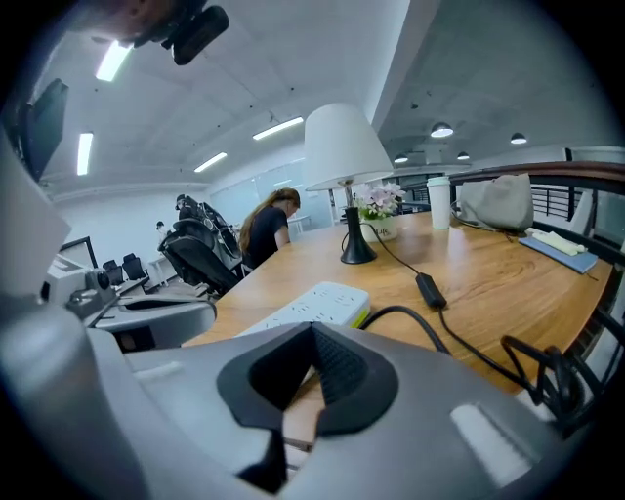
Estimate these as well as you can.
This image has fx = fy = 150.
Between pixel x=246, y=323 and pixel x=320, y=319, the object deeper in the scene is pixel x=246, y=323.
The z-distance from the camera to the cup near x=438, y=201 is 16.5 inches.
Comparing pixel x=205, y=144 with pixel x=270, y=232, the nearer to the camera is pixel x=270, y=232.
